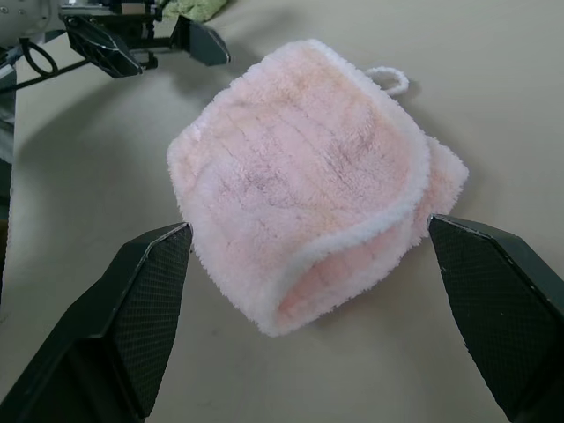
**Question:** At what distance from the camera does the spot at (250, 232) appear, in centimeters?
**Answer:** 15.4 cm

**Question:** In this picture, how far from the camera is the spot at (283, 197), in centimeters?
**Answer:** 16.4 cm

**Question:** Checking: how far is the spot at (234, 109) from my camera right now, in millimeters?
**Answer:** 214 mm

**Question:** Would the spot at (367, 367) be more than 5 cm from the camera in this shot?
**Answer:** yes

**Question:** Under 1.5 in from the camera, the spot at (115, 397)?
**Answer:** no

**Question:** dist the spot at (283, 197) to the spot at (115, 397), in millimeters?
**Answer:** 115 mm

